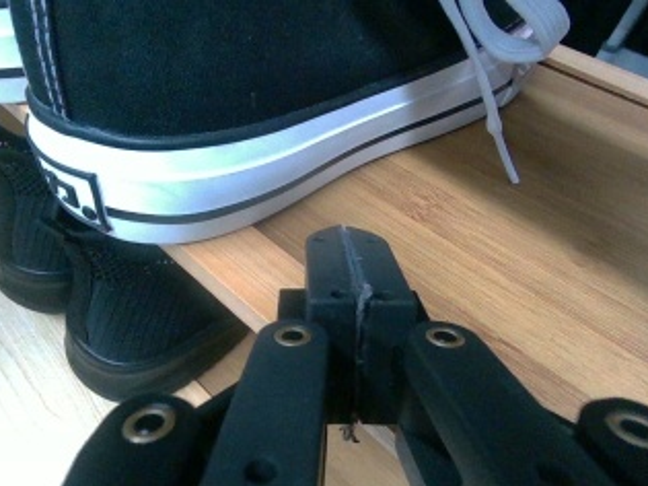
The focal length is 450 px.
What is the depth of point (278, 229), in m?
0.137
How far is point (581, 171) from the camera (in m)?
0.167
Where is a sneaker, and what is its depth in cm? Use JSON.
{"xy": [212, 106], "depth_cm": 10.5}
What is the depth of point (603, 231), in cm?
14.6
